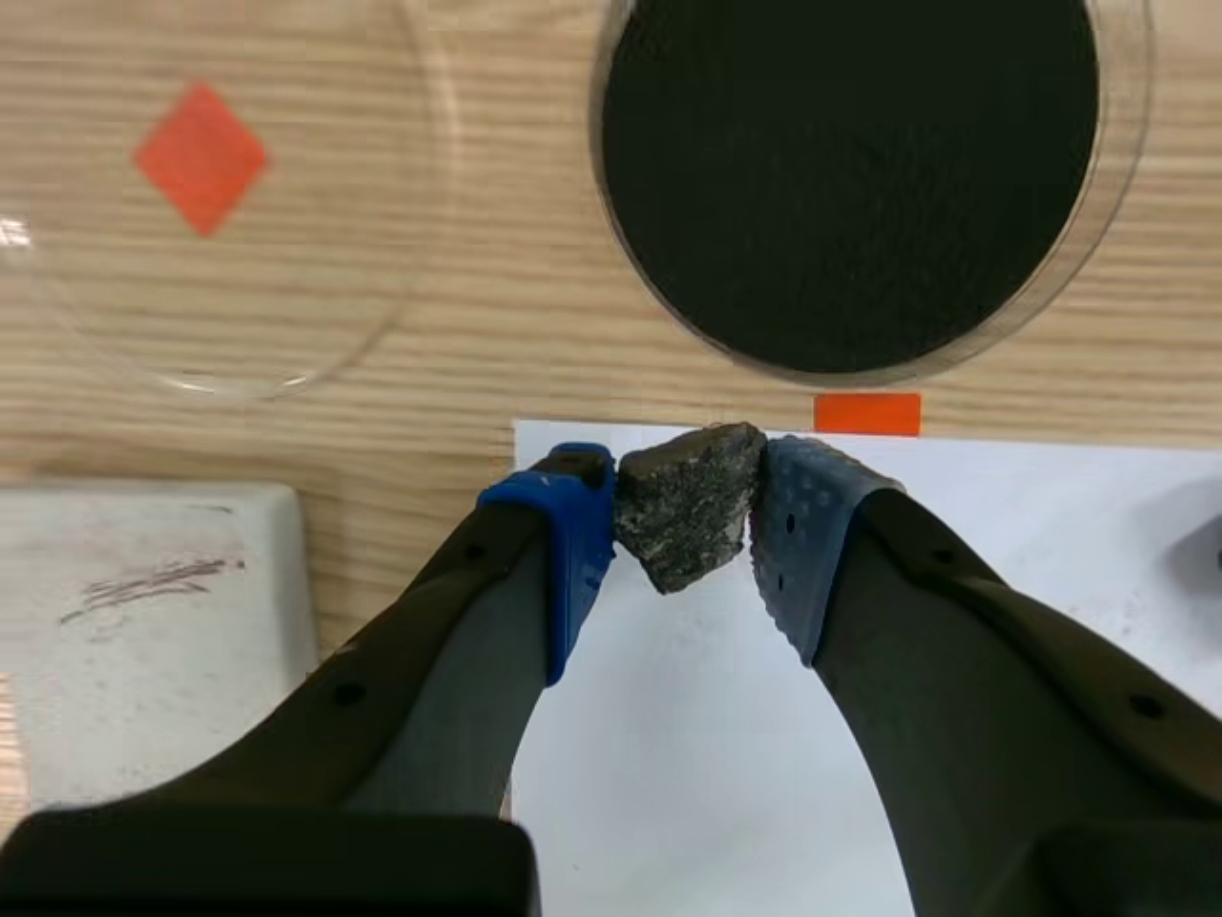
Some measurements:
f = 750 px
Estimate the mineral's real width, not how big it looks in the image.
About 29 millimeters across.
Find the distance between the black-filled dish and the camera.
Depth: 131 millimeters.
